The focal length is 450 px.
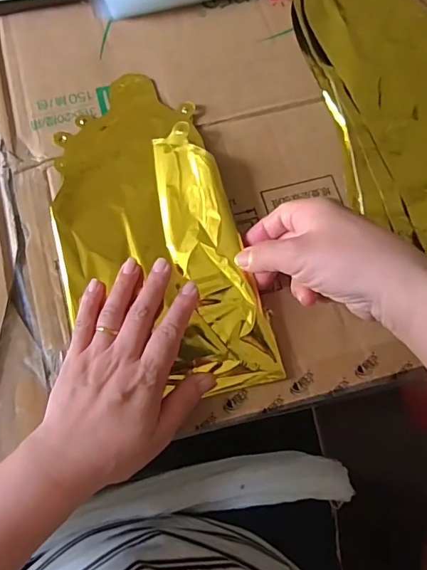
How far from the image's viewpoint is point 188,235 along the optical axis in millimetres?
366

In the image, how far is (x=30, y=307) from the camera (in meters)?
0.350

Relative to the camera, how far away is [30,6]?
1.415 ft

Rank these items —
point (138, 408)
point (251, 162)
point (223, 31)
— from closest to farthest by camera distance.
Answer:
point (138, 408), point (251, 162), point (223, 31)

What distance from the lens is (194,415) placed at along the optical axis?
13.25 inches

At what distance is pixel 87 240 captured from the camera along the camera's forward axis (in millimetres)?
356

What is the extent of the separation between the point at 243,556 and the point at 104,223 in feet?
1.037

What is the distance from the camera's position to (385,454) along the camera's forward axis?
0.627 m

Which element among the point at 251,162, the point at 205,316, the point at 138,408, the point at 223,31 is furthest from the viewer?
the point at 223,31

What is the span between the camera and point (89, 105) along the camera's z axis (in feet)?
1.319

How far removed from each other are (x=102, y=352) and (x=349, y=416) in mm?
428

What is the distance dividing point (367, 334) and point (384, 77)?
23.9 cm

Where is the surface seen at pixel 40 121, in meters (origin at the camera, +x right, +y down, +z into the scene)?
(-0.159, -0.150, 0.393)

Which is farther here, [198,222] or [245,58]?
[245,58]

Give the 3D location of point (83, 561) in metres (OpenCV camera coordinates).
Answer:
(-0.115, 0.243, 0.397)

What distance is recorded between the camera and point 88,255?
0.354 m

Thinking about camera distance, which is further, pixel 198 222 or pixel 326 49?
pixel 326 49

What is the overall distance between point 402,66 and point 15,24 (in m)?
0.380

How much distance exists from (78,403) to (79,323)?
59 millimetres

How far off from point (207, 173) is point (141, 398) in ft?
0.613

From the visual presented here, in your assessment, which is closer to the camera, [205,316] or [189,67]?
[205,316]

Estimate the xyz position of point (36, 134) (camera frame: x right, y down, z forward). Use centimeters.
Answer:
(-16.0, -13.7, 38.9)

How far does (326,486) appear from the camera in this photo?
0.523 m
